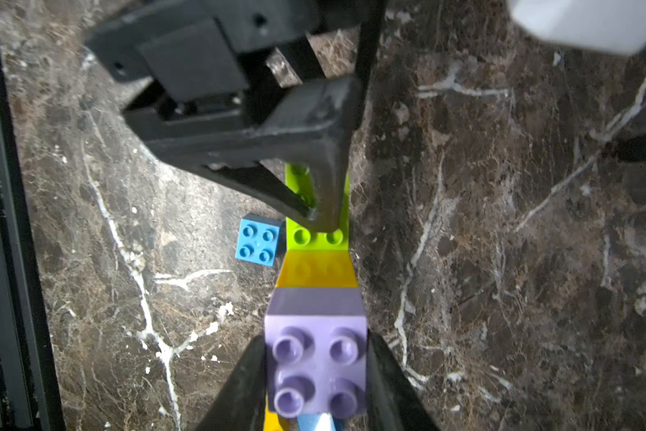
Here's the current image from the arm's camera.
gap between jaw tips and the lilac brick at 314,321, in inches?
about 0.7 inches
